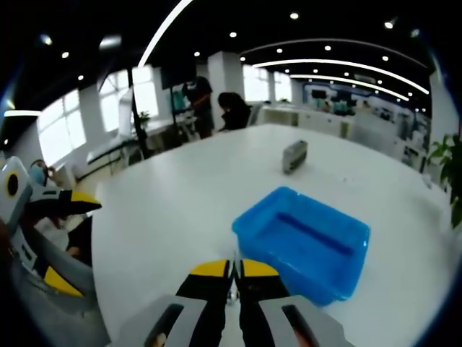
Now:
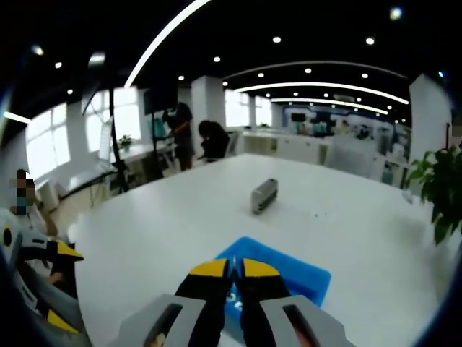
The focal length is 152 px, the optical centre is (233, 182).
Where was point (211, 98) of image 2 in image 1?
[229, 73]
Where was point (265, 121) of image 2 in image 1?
[285, 97]
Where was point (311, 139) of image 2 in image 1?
[332, 116]
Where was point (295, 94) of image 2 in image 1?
[315, 71]
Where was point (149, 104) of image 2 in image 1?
[167, 79]
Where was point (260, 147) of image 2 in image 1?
[281, 122]
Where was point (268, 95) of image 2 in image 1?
[287, 70]
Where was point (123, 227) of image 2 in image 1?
[147, 189]
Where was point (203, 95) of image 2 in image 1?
[221, 70]
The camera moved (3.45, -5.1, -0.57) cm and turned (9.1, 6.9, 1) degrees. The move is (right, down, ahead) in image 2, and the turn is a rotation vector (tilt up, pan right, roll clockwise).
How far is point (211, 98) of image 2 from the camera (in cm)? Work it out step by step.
Match in image 1: (229, 73)
Lens distortion: too large to triangulate
Depth by eye ≈ 338.2 cm
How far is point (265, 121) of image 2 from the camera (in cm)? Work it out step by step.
Match in image 1: (285, 97)
Lens distortion: too large to triangulate
Depth by eye ≈ 543.0 cm
